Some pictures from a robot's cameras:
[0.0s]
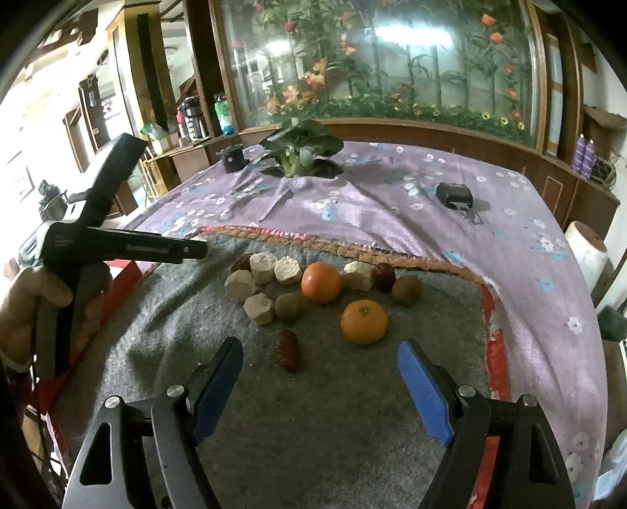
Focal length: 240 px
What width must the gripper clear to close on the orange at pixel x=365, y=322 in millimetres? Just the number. 34
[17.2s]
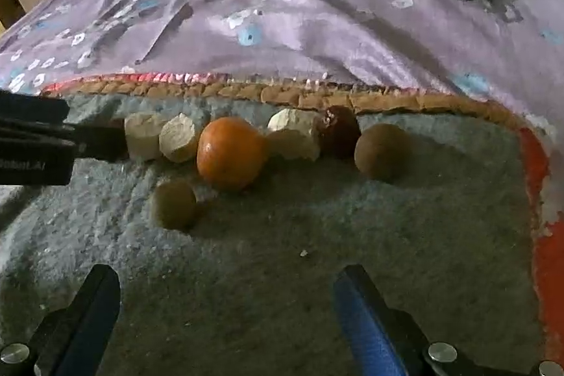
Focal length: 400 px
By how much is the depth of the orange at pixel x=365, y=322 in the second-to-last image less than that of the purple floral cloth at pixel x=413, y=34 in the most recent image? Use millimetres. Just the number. 85
